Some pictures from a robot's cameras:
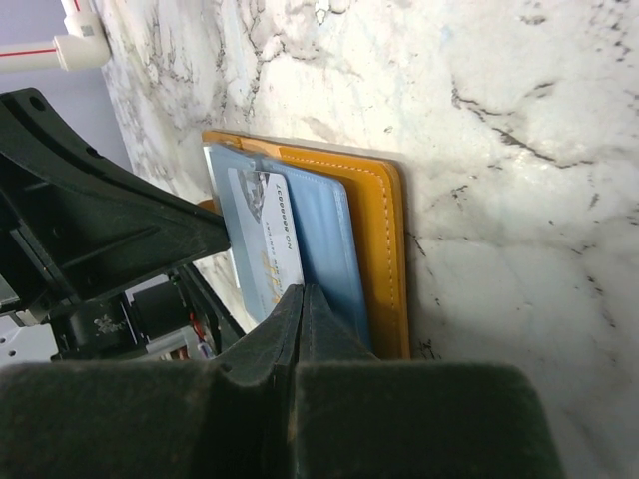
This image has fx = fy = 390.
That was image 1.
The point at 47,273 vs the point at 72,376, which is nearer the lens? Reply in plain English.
It's the point at 72,376.
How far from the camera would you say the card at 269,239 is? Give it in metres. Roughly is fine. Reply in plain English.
Depth: 0.16 meters.
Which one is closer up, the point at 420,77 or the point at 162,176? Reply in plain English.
Closer: the point at 420,77
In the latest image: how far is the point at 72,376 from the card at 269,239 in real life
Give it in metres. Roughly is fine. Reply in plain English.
Roughly 0.13 meters.
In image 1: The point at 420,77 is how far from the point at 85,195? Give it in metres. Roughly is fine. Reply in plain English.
Straight line: 0.16 meters.
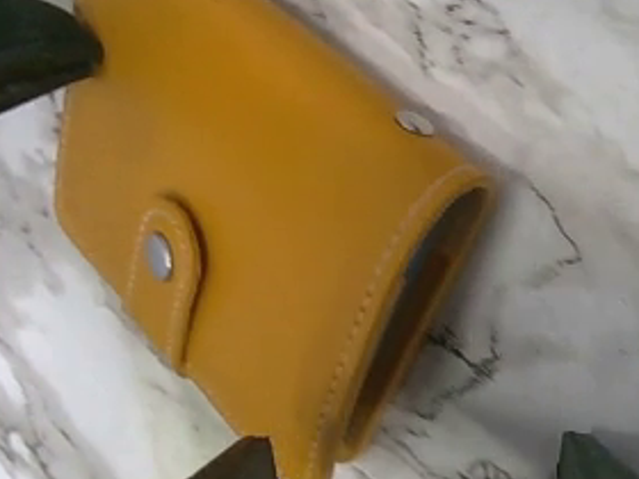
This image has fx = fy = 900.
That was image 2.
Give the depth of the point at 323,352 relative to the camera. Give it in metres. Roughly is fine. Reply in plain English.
I'd estimate 0.15 meters.
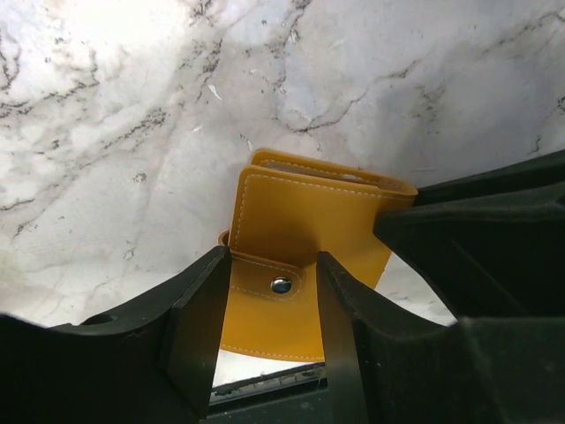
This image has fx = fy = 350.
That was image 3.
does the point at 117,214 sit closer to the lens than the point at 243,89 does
Nope.
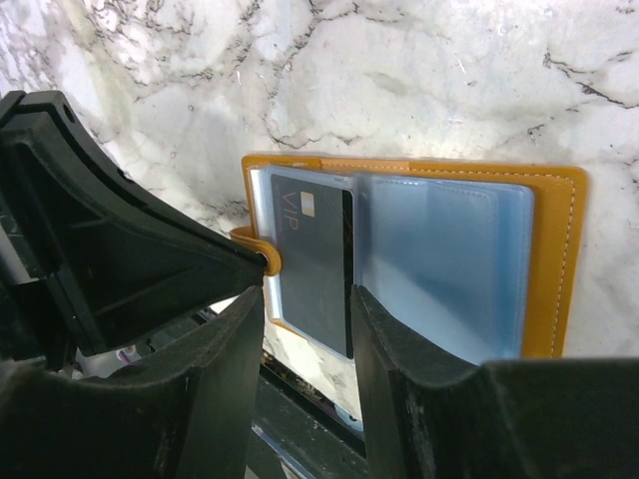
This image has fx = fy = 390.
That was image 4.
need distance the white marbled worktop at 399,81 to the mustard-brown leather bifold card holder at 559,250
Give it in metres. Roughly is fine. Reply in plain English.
Around 0.08 meters, point to point.
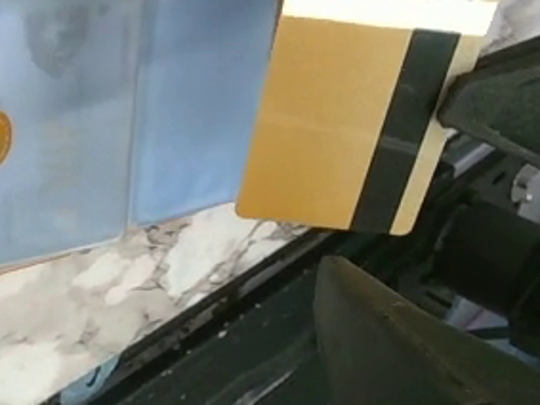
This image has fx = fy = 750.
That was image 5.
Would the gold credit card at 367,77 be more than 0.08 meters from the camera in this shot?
Yep.
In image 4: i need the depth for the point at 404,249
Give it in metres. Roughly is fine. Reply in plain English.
0.16 meters, roughly.
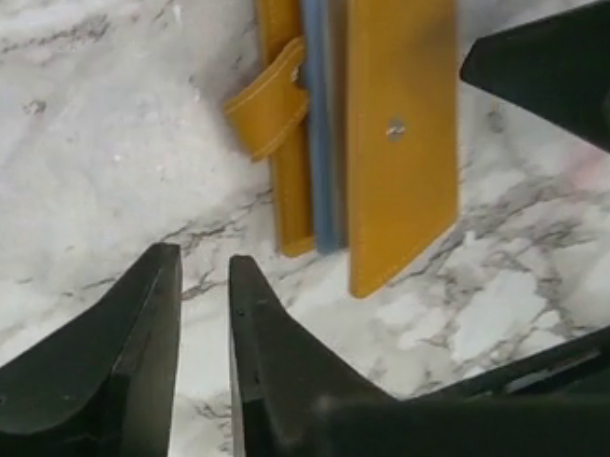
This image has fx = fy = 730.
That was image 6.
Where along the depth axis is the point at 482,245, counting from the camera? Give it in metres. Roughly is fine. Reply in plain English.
0.33 meters.
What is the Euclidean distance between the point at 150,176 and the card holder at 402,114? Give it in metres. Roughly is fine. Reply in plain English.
approx 0.08 meters
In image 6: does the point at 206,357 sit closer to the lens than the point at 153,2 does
Nope.
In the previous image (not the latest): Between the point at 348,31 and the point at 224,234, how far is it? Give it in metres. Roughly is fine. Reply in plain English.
They're about 0.18 meters apart.
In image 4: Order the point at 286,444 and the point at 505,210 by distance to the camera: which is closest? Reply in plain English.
The point at 505,210 is in front.
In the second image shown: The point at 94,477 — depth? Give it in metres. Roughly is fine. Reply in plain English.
0.28 meters from the camera.
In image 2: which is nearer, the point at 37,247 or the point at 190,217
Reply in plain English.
The point at 190,217, I think.
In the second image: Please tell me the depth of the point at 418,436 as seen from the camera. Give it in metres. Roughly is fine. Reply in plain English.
Somewhere near 0.17 meters.
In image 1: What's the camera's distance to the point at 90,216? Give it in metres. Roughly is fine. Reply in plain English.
0.19 meters.
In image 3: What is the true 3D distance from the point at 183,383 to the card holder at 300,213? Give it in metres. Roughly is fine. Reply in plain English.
Estimated: 0.08 meters.
